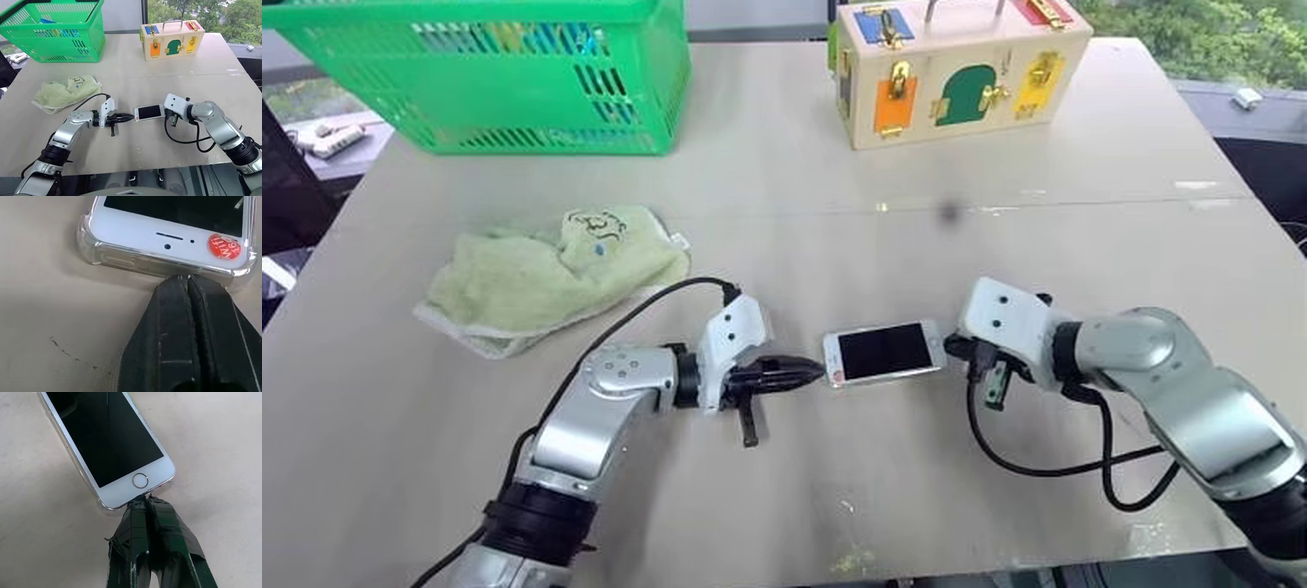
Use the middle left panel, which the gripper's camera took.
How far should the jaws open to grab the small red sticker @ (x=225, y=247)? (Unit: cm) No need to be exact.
Looks like 1 centimeter.
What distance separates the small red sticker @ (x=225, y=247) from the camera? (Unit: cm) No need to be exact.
11 centimeters or so.
